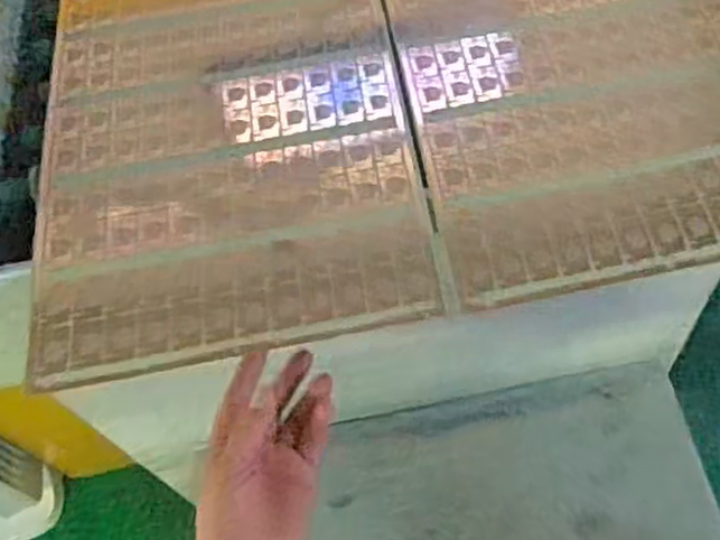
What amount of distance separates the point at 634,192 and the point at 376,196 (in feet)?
0.667

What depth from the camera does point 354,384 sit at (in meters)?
1.070

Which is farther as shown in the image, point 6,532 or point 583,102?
point 6,532

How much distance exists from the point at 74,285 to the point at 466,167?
31.5cm

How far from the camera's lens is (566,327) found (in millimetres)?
1065

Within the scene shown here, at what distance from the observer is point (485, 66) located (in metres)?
0.673

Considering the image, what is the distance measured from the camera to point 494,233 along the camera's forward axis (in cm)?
60.1

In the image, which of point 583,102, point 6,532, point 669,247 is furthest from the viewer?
point 6,532

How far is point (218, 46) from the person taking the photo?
2.405 ft

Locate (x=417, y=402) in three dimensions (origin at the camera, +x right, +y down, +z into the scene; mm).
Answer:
(79, 173, 1079)

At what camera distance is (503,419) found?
3.459 feet

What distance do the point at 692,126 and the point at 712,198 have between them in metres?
0.072

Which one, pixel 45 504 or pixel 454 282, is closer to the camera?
pixel 454 282

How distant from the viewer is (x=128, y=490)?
1.662 meters

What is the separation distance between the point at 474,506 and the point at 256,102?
0.591 meters

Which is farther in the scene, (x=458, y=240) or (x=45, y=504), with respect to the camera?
(x=45, y=504)

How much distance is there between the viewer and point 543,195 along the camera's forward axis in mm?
610

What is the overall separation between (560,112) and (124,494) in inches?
52.17

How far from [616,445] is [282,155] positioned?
62.1 centimetres

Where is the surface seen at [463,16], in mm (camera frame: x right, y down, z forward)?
(96, -237, 708)

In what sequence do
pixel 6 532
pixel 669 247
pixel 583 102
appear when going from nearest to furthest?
1. pixel 669 247
2. pixel 583 102
3. pixel 6 532

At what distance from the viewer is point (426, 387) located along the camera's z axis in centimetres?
107.9

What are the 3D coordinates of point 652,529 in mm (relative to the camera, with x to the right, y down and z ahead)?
(356, 310, 976)
